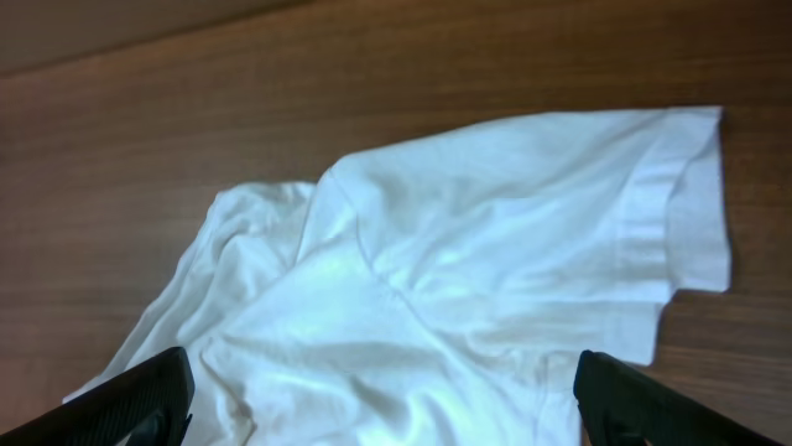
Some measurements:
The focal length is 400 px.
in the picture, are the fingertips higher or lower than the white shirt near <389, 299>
In the picture, the fingertips appear lower than the white shirt near <389, 299>.
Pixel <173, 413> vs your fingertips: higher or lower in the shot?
In the shot, pixel <173, 413> appears lower than the fingertips.
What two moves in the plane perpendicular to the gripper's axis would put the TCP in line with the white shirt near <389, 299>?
The gripper should go 0.1 inches left and 2.9 inches down.
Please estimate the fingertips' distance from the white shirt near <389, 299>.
The white shirt near <389, 299> is 5.9 inches away.
